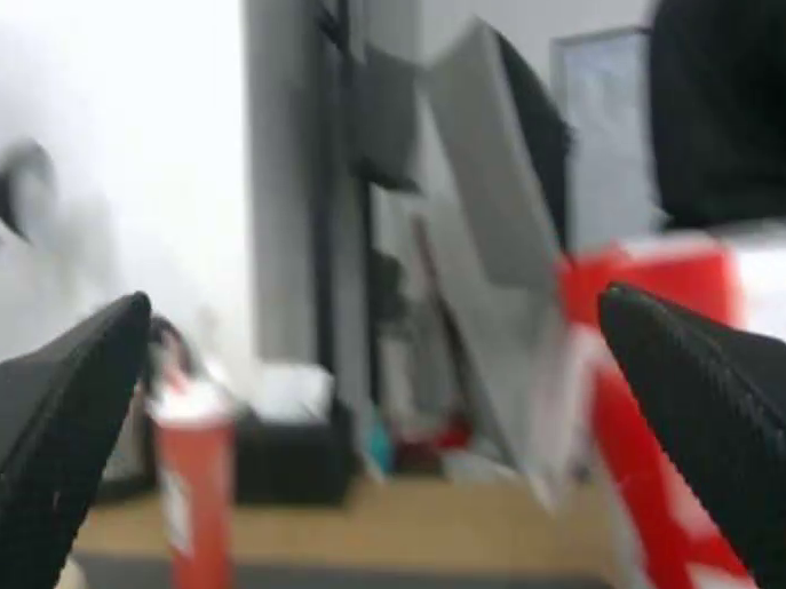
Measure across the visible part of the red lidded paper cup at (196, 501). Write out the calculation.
Physical size ~ 7.2 cm
Edges: (164, 501), (232, 501)
Apparent size = 232 - 164 = 68 px
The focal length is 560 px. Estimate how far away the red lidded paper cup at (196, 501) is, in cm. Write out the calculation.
Distance = focal length * physical size / apparent size = 560 * 7.2 / 68 = 59.3 cm
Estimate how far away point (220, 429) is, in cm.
58.1
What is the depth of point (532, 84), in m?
1.789
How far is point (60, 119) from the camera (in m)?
1.064
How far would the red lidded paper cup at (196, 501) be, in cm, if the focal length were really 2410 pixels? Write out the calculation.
Distance = focal length * physical size / apparent size = 2410 * 7.2 / 68 = 255.2 cm
